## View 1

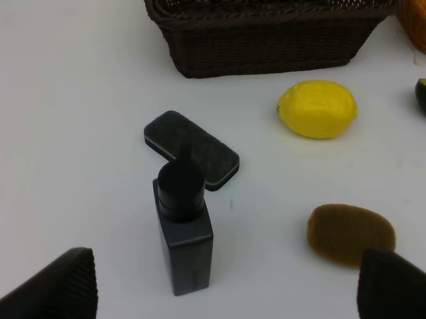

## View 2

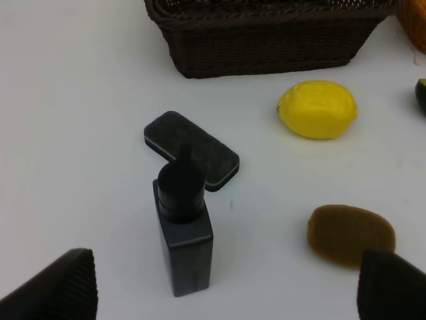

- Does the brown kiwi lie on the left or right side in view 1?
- right
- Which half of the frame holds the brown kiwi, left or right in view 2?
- right
